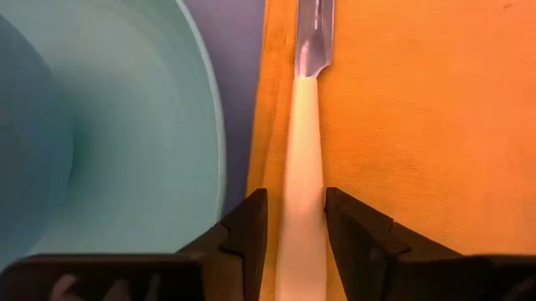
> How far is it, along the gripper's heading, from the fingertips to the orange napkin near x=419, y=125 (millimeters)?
14
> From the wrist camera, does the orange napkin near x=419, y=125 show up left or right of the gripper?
right
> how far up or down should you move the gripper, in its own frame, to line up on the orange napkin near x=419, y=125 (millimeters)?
26 up
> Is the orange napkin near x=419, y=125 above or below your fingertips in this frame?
above
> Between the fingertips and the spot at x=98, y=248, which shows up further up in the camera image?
the fingertips
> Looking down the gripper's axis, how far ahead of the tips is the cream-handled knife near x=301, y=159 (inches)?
0.3
